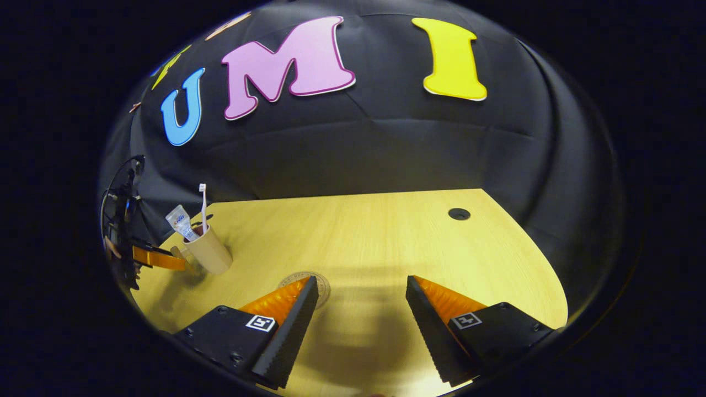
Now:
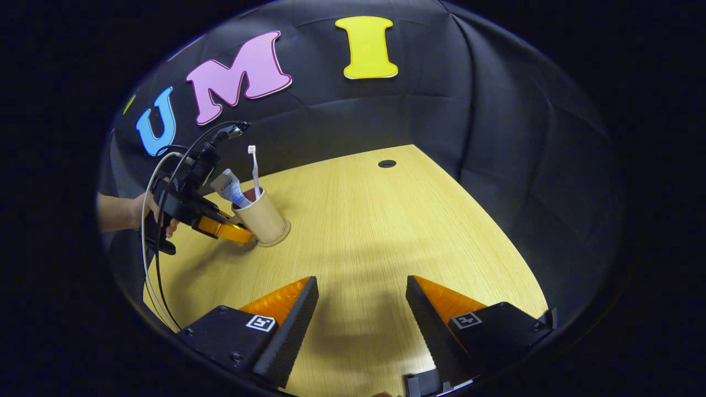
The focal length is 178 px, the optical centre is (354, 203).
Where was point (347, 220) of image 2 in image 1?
hidden
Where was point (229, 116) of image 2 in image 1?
[265, 114]
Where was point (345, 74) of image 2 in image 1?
[425, 85]
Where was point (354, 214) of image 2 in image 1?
hidden
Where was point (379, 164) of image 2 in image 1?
[451, 212]
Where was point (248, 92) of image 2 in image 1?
[295, 87]
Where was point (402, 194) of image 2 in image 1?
[488, 269]
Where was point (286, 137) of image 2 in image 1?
[337, 156]
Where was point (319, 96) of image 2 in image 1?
[389, 108]
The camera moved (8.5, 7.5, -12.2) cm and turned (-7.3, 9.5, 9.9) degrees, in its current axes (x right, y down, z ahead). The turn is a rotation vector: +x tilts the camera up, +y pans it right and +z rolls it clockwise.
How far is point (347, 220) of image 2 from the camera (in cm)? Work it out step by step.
Match in image 1: hidden, so can't triangulate
Estimated depth ≈ 33.0 cm
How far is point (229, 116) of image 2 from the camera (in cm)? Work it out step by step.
Match in image 1: (265, 114)
Lens distortion: too large to triangulate
Estimated depth ≈ 40.4 cm
